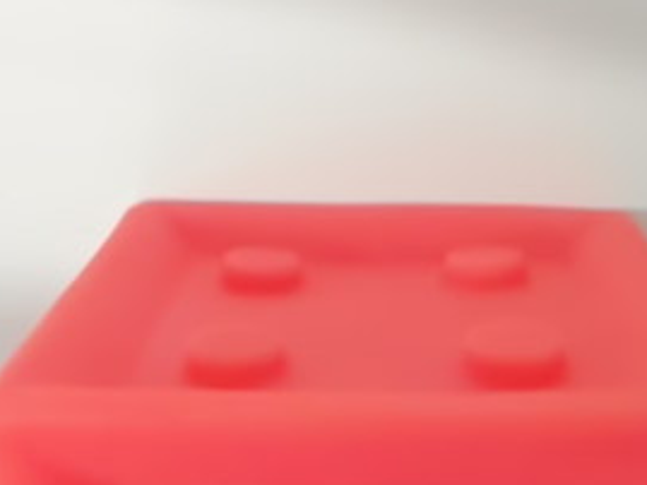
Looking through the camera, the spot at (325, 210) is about 13 centimetres away.
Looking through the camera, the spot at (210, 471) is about 8 centimetres away.
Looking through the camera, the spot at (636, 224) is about 13 centimetres away.
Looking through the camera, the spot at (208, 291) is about 11 centimetres away.
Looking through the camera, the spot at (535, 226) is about 13 centimetres away.
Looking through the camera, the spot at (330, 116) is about 13 centimetres away.
